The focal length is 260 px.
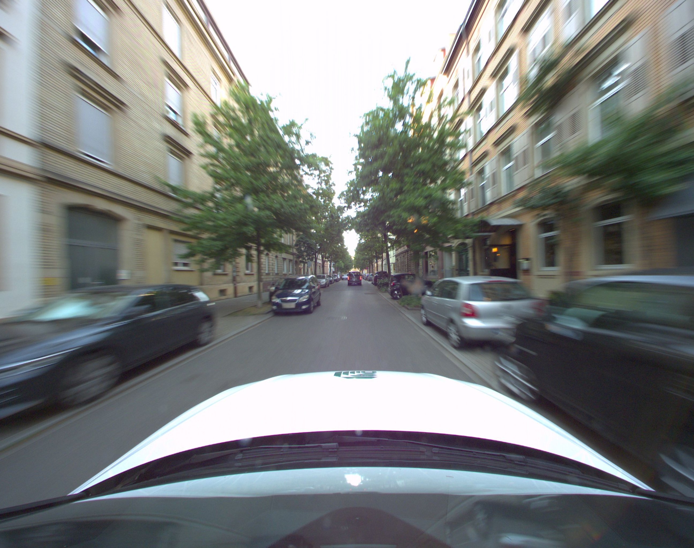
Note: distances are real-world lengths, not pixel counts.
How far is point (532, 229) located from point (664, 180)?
4196 millimetres

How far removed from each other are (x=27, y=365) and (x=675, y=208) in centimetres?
969

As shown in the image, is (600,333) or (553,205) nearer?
(600,333)

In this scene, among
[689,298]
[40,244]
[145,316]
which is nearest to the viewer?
[689,298]

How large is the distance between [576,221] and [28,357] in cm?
1119

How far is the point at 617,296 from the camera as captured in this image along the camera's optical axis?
2.04 meters

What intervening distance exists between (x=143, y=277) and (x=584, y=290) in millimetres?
12954

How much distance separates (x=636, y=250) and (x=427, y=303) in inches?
189

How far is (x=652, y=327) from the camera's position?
1.77m

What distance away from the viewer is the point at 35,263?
677cm

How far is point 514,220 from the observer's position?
10438mm

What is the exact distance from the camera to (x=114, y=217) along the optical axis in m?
9.12

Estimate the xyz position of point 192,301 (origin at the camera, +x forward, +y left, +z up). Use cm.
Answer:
(576, 353, -64)

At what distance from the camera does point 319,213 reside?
452 inches

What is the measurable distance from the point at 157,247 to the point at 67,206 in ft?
12.1

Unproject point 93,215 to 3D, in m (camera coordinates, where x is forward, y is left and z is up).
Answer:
(8.60, 8.54, 1.86)

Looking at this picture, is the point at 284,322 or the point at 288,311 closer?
the point at 284,322

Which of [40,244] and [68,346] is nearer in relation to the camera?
[68,346]

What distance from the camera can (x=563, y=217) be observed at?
27.1 ft

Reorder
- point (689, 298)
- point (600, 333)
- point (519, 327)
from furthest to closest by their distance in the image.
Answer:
point (519, 327), point (600, 333), point (689, 298)

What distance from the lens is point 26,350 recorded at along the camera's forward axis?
2.88 meters

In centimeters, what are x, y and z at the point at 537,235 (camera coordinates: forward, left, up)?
(964, -690, 134)

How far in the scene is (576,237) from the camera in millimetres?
7768
